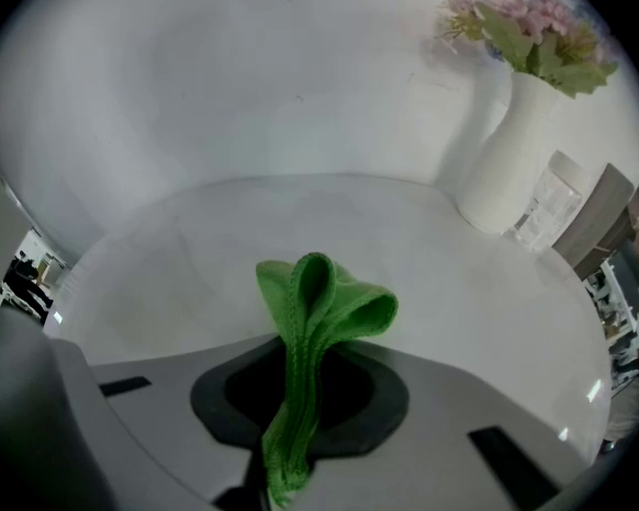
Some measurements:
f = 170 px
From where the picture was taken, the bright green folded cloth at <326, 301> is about 8.9 cm away.
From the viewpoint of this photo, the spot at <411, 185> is 24.5 cm away.
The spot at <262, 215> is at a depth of 20.4 cm.
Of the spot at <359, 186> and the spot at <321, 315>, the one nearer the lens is the spot at <321, 315>.
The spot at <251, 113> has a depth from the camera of 18.9 cm.
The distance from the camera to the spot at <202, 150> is 22.5 cm.
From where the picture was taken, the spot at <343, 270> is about 14.8 cm away.
